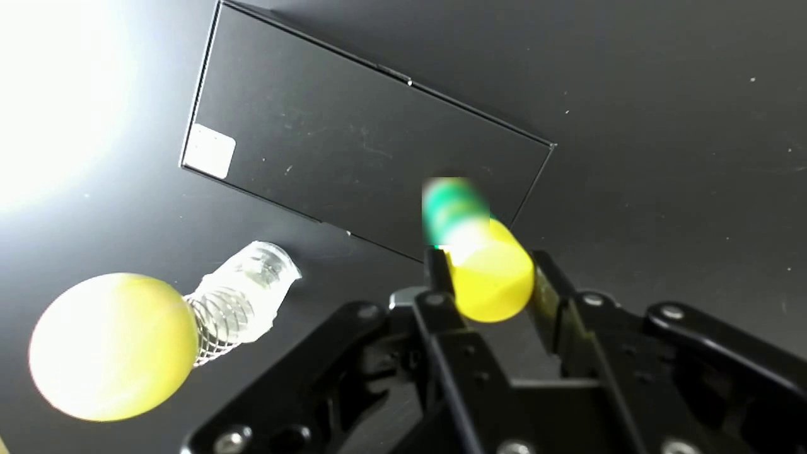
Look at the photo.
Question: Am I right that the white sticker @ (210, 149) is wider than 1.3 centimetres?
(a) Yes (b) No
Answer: a

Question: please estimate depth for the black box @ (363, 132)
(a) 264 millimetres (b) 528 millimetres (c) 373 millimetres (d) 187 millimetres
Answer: a

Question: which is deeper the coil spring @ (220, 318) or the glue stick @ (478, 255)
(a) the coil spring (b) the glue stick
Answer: a

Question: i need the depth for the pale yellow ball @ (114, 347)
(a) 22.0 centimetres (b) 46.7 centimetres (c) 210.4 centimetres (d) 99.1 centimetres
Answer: a

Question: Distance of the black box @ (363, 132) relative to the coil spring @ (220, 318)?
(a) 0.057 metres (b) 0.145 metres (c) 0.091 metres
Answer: b

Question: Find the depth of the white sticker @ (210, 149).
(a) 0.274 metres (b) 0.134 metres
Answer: a

